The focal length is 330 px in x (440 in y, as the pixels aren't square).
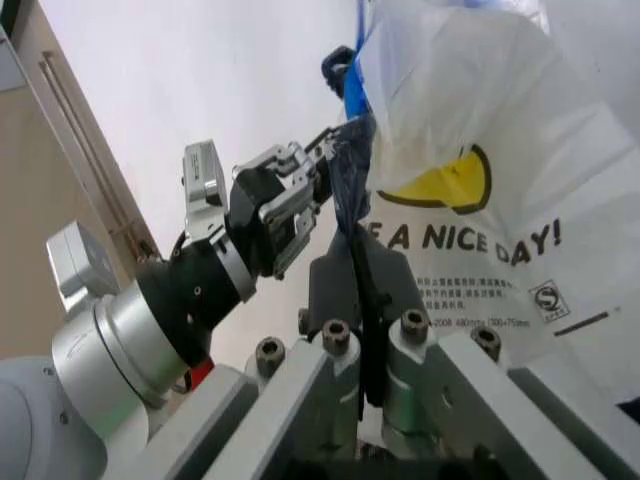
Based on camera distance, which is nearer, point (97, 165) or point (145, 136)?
point (145, 136)

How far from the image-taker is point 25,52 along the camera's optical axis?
2145mm

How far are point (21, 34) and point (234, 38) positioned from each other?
250.2cm

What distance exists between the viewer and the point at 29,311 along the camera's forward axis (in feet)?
5.321

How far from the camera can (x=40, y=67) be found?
2.150 meters

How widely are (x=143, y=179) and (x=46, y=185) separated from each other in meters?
1.437

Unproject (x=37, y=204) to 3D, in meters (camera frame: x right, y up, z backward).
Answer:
(-1.499, 0.152, -1.726)

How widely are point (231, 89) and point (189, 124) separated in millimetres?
137

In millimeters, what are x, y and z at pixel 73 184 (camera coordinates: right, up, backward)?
(-1433, 255, -1895)

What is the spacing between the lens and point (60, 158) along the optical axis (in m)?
1.858

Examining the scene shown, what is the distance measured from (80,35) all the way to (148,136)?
236 mm

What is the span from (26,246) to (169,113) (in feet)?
5.076

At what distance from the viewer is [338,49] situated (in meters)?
0.461

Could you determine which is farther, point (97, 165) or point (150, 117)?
point (97, 165)

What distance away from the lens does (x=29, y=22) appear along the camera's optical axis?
2.079m

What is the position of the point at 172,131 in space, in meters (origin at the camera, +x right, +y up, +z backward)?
(-0.313, 0.180, -0.701)

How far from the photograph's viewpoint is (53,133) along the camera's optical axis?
1.849 meters

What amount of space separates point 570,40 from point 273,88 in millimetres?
402

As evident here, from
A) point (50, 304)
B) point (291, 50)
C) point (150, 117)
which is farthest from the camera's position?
point (50, 304)

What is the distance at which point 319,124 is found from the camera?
52.8 centimetres

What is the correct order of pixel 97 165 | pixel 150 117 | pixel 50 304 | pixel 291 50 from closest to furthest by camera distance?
pixel 291 50 → pixel 150 117 → pixel 50 304 → pixel 97 165

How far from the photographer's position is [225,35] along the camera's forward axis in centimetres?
55.7

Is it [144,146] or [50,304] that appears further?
[50,304]
